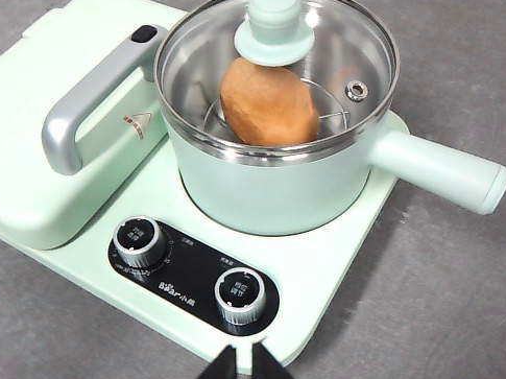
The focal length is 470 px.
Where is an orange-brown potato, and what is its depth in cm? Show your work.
Pixel: (269, 110)
Edge pixels: (221, 101), (312, 101)
Size in the image = 312 - 221 = 91 px
Real size ≈ 6.1 cm
Distance = focal length · real size / size in the image = 470 · 6.1 / 91 = 31.5 cm
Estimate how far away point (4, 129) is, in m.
0.371
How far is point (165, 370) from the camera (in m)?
0.358
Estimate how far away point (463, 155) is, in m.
0.295
